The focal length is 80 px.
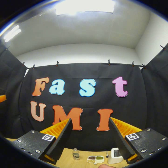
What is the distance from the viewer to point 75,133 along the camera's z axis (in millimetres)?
616

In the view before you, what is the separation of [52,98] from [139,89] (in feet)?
3.11

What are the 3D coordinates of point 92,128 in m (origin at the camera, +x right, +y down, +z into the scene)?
(0.080, 0.471, 0.617)

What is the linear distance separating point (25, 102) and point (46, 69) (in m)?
0.61

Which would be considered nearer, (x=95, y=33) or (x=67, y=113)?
(x=67, y=113)

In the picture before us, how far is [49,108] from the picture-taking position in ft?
2.46

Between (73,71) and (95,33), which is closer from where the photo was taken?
(73,71)

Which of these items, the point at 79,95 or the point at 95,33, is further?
the point at 95,33

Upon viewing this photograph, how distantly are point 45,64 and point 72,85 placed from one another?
1.48 m

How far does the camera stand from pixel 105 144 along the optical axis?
0.53 metres

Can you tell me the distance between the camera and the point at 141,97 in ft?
1.96

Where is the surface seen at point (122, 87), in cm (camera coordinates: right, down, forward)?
(38.3, 3.5, 69.2)

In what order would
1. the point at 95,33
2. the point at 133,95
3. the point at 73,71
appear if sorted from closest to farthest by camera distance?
the point at 133,95
the point at 73,71
the point at 95,33

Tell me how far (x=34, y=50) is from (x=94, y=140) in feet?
10.46

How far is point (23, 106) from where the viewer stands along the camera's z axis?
0.75 metres

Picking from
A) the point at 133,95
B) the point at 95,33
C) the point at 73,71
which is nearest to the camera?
the point at 133,95

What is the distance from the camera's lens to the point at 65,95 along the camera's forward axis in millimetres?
790

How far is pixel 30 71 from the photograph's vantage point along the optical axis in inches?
39.11

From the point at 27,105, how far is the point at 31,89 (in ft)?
0.80

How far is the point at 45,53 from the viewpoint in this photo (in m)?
2.02

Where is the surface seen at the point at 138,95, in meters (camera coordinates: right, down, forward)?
(0.539, 0.119, 0.620)

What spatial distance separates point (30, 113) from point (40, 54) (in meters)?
2.05

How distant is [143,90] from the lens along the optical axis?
0.63 m
